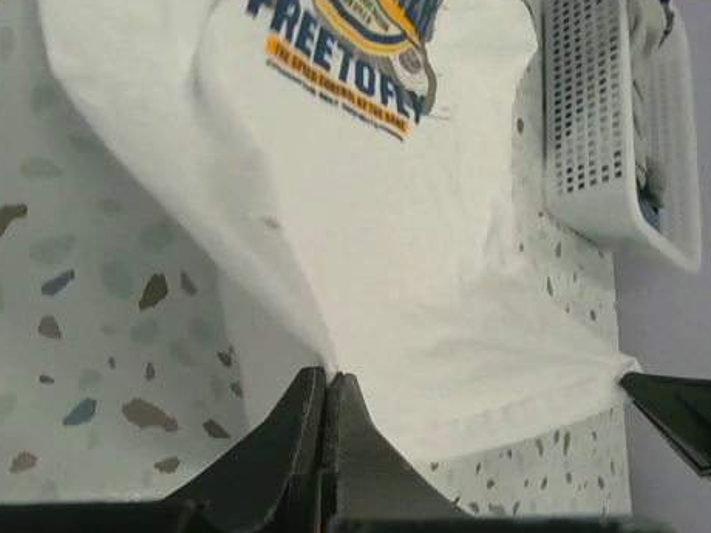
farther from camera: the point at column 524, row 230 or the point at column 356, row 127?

the point at column 524, row 230

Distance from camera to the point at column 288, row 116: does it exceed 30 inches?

nope

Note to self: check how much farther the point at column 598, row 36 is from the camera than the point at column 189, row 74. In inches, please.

roughly 12.3 inches

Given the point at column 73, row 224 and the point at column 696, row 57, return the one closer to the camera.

the point at column 73, row 224

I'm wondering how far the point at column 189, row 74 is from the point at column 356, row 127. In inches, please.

roughly 5.3 inches

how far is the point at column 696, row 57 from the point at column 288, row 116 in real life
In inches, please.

roughly 27.3 inches

